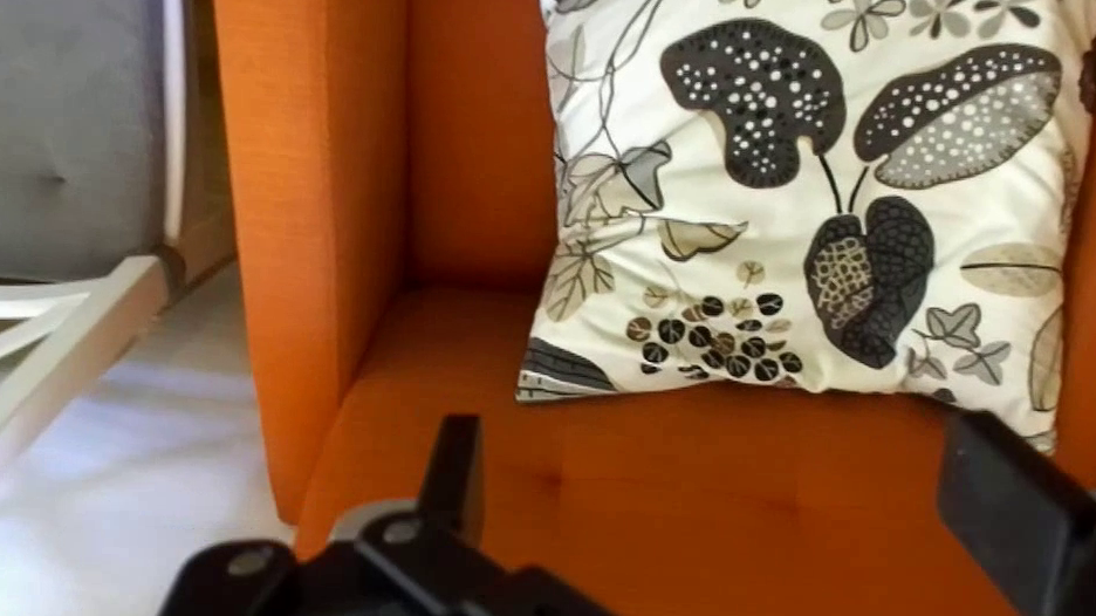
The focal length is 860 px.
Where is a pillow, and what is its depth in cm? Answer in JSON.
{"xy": [817, 67], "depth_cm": 62.6}
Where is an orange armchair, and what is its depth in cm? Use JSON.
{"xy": [719, 504], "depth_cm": 65.7}
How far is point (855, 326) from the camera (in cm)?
68.5
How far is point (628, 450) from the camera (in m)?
0.684
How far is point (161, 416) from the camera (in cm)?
92.3
